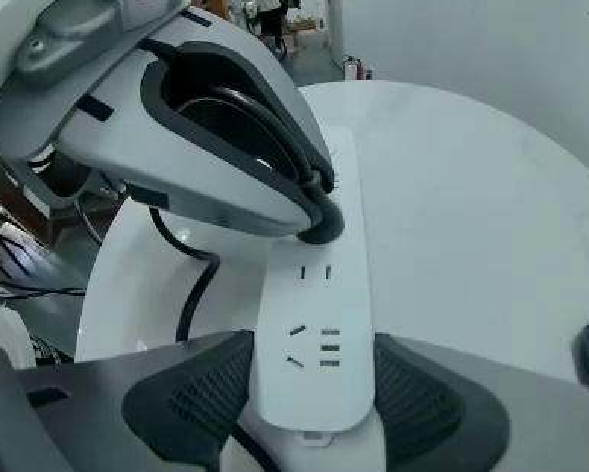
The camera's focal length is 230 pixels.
Would you say pixel column 396, row 26 sits under 0.5 m away from the camera? (yes/no)
=> No
which one closer to camera, pixel column 392, row 111 or the white power strip at column 319, row 310?
=> The white power strip at column 319, row 310
Can you tell how much farther the camera is from pixel column 246, row 272 than from pixel column 337, row 276?
=> Approx. 0.055 m
Could you estimate how far pixel column 252, row 293 is from the camera?
=> Approx. 0.147 m
Along the viewing direction, how far away is pixel column 351, row 47?
=> Approx. 1.544 m
Can you tell how far pixel column 418, row 117 is from the camera?
=> Approx. 0.234 m
In three-dimensional space, how far apart are pixel column 246, row 272 and pixel column 337, row 276?
=> Approx. 0.077 m
